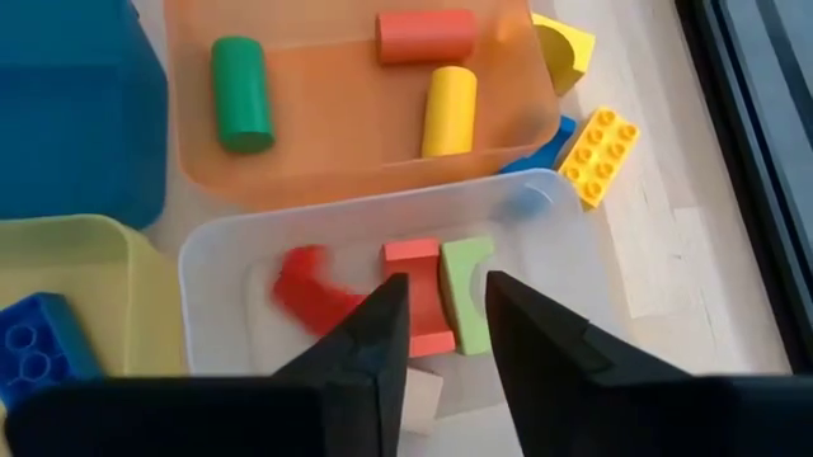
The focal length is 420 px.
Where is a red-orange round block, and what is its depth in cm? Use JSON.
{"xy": [426, 36], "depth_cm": 25.6}
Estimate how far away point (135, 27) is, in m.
0.217
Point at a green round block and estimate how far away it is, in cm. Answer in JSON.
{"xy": [241, 93], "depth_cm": 23.1}
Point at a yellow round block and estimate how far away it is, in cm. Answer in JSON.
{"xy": [447, 111], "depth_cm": 24.6}
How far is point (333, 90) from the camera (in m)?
0.271
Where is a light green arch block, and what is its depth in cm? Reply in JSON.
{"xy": [466, 295], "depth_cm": 22.1}
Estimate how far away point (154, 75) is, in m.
0.238
